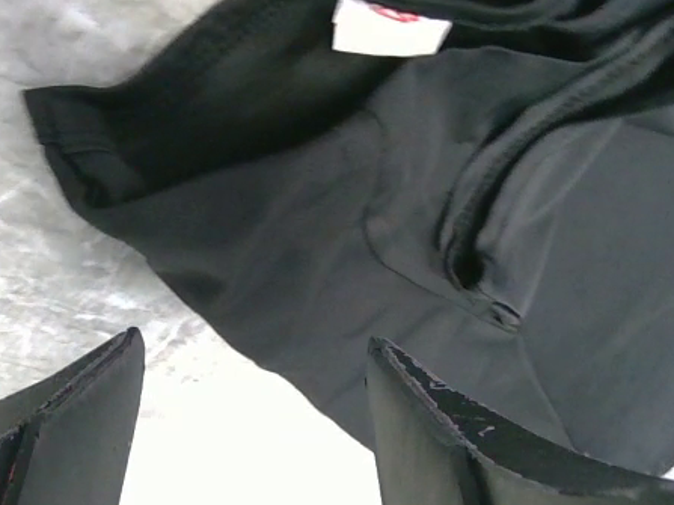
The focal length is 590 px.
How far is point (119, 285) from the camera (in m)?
0.198
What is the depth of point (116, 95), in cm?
16.2
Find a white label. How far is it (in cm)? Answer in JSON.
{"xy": [367, 29], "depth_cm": 17.0}
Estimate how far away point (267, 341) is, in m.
0.229
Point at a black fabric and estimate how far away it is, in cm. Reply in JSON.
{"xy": [525, 205], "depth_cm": 24.6}
